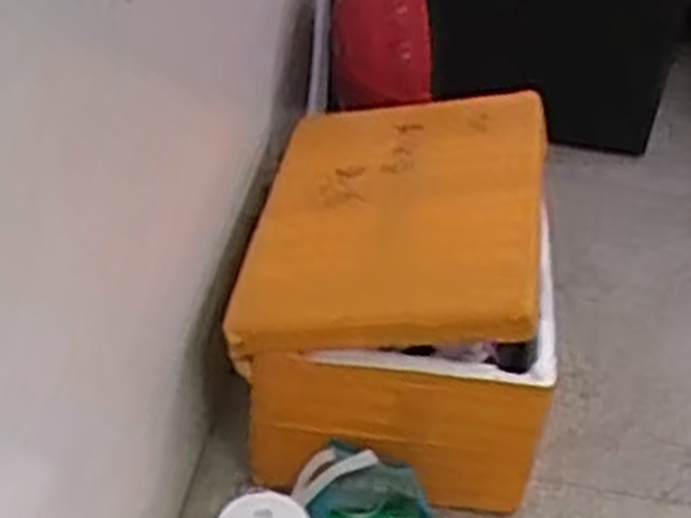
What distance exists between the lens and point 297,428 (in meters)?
1.686

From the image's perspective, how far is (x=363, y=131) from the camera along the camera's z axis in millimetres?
1952

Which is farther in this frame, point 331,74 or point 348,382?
point 331,74

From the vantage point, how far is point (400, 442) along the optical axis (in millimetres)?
1678

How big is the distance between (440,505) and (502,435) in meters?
0.170

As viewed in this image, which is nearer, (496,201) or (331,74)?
(496,201)

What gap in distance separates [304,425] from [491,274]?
370mm

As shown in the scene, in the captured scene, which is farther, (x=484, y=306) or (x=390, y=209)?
(x=390, y=209)

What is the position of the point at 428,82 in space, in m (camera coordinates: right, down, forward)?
(0.159, -0.335, 2.083)

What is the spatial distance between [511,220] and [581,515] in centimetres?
50.3

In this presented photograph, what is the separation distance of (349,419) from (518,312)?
12.62 inches

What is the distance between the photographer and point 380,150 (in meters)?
1.844

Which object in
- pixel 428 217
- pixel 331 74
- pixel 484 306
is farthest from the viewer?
pixel 331 74

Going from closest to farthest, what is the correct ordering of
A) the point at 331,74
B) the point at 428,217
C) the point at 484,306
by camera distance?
the point at 484,306 < the point at 428,217 < the point at 331,74

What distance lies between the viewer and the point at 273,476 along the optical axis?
1.759 metres

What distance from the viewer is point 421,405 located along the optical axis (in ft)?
5.354

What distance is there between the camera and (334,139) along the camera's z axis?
1.964 metres

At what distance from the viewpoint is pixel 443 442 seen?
167.5cm

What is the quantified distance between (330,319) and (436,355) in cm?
16.9

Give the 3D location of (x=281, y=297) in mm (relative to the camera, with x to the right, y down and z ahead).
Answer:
(-91, 56, 1560)

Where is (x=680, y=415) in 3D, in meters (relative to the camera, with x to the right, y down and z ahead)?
(0.625, 0.291, 1.998)

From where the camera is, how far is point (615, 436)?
6.356ft

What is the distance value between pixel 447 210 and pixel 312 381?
34.5cm
